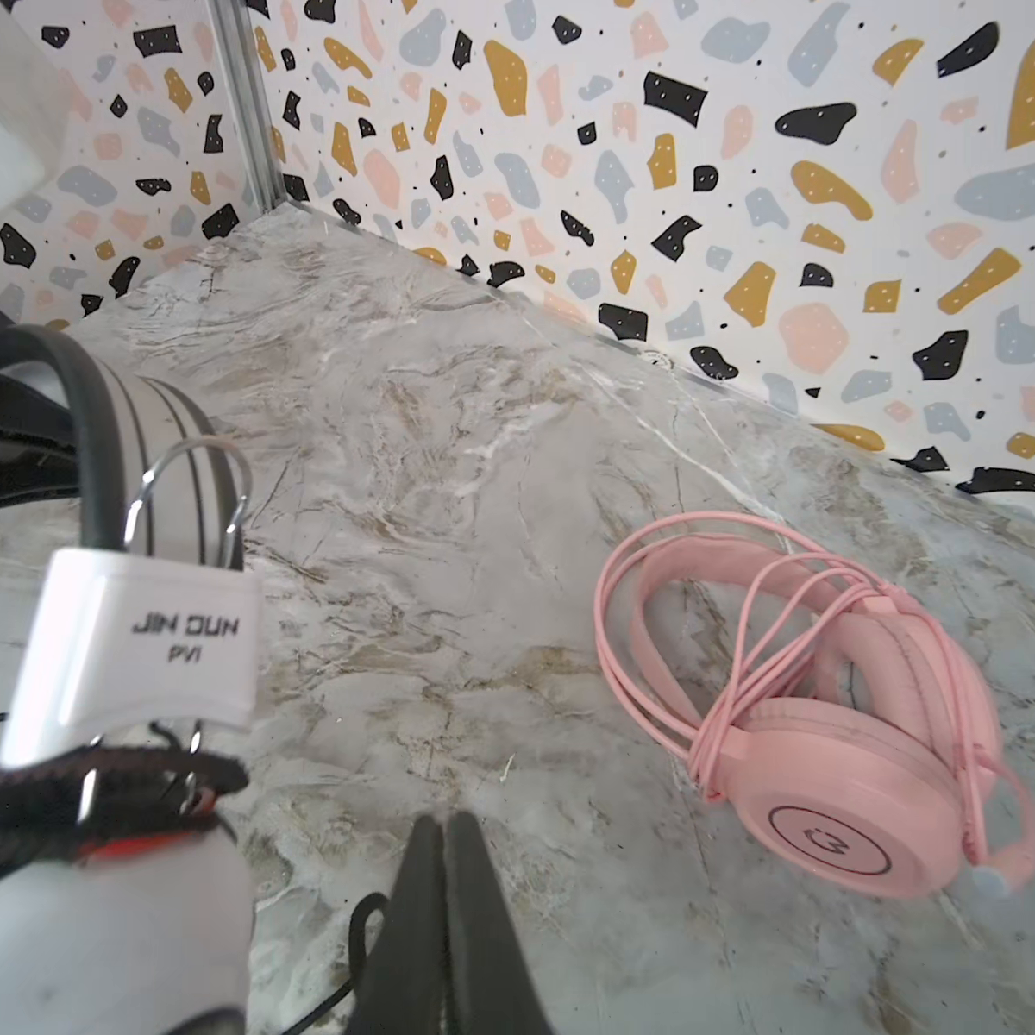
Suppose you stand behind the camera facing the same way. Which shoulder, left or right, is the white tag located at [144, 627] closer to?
left
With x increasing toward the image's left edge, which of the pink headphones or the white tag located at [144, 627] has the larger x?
the white tag
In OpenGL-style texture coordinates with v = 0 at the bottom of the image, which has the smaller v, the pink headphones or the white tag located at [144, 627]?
the pink headphones
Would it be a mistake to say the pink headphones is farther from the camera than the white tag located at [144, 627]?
no
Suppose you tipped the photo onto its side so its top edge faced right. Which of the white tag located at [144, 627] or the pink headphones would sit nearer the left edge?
the pink headphones
